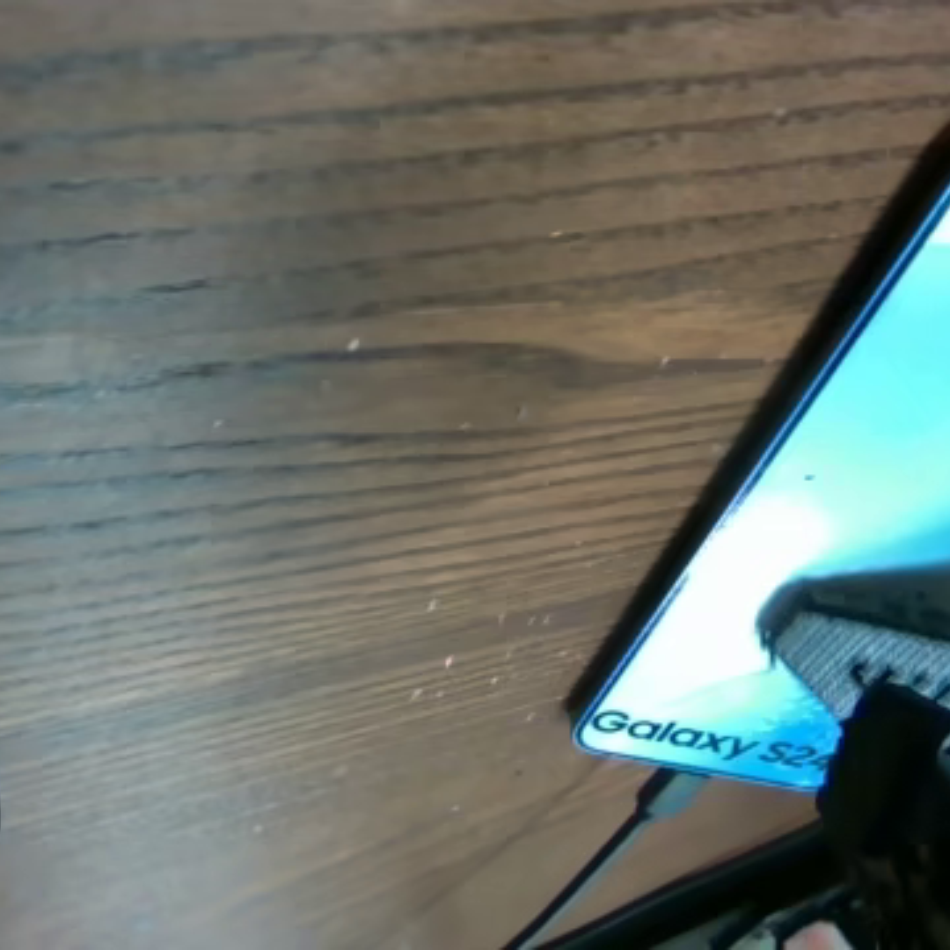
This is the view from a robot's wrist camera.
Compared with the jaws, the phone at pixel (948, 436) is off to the right.
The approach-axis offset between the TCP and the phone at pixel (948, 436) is three inches.
